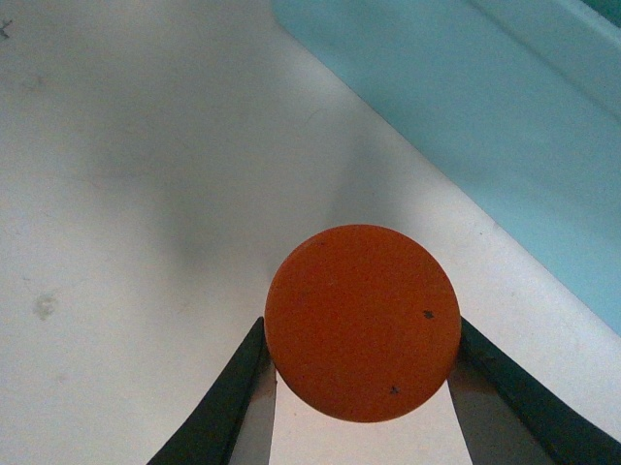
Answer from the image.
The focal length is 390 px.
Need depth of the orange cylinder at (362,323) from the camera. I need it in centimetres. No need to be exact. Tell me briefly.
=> Measured from the camera, the orange cylinder at (362,323) is 8 cm away.
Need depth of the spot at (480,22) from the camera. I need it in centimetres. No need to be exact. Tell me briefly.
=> Measured from the camera, the spot at (480,22) is 11 cm away.
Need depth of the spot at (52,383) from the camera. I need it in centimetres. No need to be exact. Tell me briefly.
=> Measured from the camera, the spot at (52,383) is 16 cm away.
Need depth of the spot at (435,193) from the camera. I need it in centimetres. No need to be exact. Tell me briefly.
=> Measured from the camera, the spot at (435,193) is 19 cm away.
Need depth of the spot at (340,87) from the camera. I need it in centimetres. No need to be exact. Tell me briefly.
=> Measured from the camera, the spot at (340,87) is 21 cm away.
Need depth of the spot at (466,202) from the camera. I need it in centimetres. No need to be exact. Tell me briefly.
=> Measured from the camera, the spot at (466,202) is 19 cm away.
